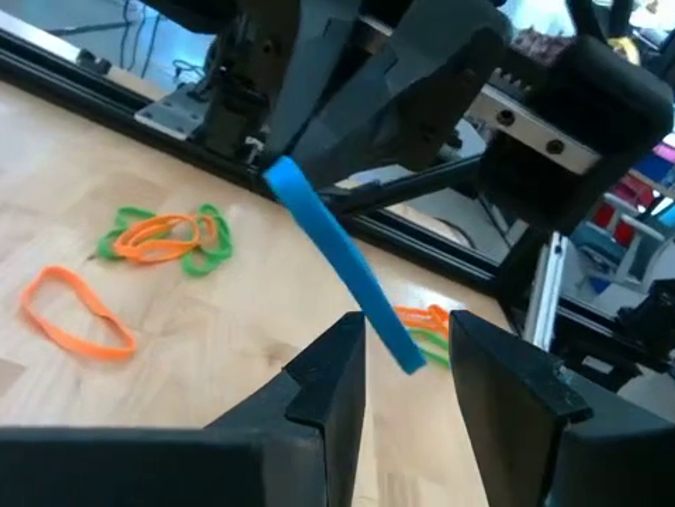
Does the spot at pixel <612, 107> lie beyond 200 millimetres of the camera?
No.
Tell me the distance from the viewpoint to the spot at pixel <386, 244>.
Approx. 502 millimetres.
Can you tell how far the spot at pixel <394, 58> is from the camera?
Approx. 120 millimetres.
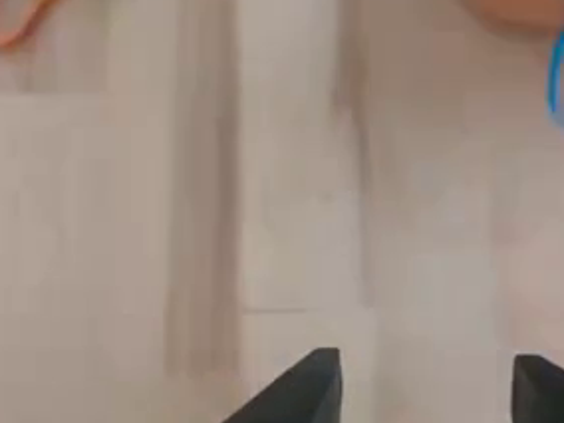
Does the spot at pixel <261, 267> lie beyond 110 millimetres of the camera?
Yes.
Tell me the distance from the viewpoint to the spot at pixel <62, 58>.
Approx. 247 millimetres.
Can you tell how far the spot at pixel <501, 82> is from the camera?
Approx. 249 millimetres.
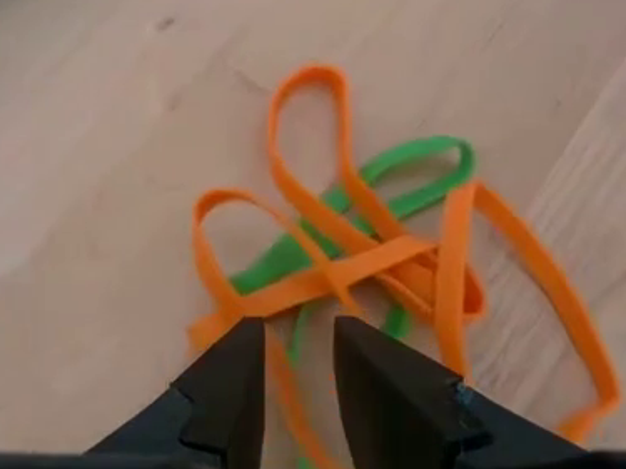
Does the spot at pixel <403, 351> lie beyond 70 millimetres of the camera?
Yes.
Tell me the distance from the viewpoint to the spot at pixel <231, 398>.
Approx. 69 millimetres.
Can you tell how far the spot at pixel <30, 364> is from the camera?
Approx. 119 millimetres.
